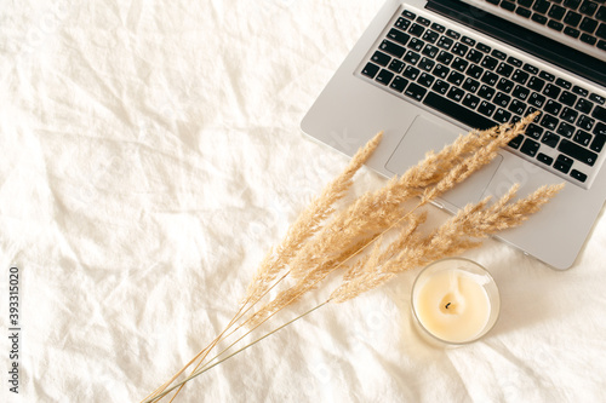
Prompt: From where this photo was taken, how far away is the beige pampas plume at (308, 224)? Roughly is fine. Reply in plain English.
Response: The distance from the camera to the beige pampas plume at (308, 224) is 81 cm.

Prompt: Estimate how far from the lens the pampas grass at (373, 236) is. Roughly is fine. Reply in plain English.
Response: Measured from the camera, the pampas grass at (373, 236) is 85 cm away.

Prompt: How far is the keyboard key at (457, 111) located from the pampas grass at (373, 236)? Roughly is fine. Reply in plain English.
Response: The segment joining the keyboard key at (457, 111) and the pampas grass at (373, 236) has a length of 17 cm.

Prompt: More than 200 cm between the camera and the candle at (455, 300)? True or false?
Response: false

